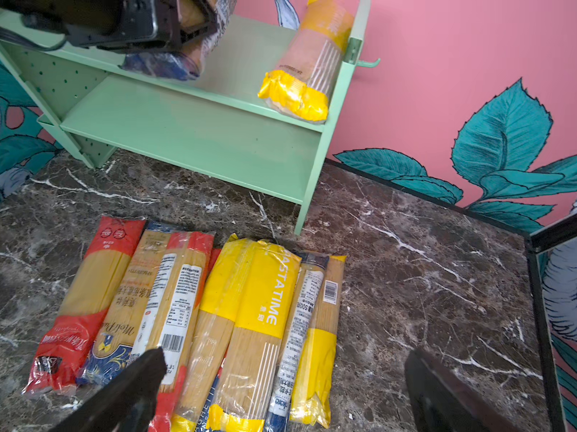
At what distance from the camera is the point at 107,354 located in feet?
1.16

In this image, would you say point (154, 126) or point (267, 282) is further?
point (154, 126)

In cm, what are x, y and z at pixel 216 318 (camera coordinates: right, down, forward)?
(-11.8, 15.8, 39.3)

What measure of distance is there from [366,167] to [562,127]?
1.169 ft

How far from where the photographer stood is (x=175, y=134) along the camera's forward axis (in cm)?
47.3

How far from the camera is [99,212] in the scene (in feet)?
1.68

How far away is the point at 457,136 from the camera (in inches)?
20.80

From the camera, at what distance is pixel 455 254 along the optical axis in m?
0.55

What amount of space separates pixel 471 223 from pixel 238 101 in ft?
1.97

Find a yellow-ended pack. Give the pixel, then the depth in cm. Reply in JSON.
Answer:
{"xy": [309, 63], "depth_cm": 28.6}

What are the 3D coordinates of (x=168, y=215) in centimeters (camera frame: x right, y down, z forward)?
(-26.1, 0.1, 52.5)

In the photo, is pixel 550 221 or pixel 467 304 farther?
pixel 550 221

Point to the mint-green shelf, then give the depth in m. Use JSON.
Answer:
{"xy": [184, 142], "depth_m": 0.464}

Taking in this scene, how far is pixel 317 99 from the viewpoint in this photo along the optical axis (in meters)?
0.27

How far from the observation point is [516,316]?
1.609 feet

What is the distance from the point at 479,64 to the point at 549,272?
0.49 metres

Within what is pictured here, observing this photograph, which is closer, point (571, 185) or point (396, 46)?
point (396, 46)

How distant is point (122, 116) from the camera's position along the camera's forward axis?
48.1cm

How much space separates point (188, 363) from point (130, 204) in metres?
0.35

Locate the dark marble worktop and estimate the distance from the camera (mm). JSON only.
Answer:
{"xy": [408, 262], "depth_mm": 527}
